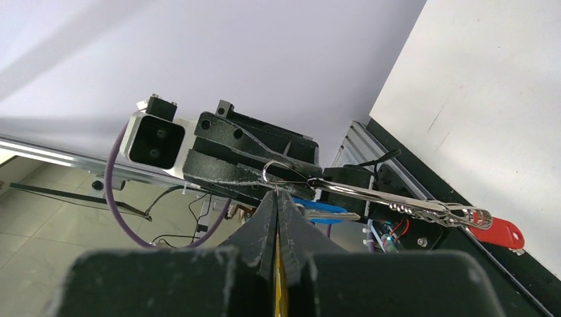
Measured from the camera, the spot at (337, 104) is 70cm away.
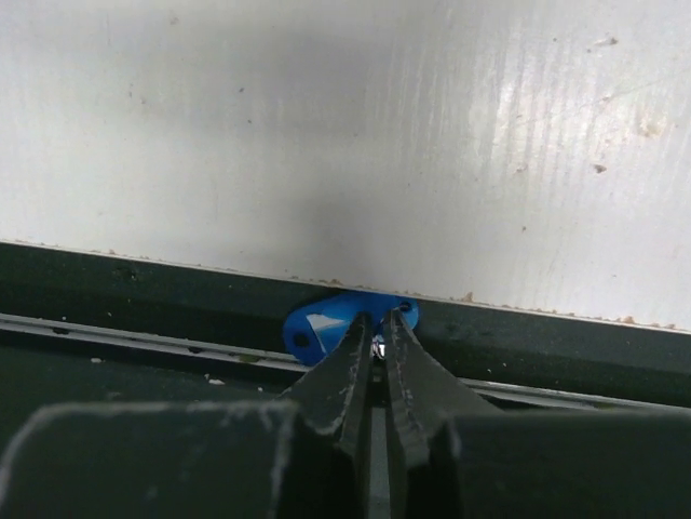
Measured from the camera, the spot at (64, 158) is 13cm away.
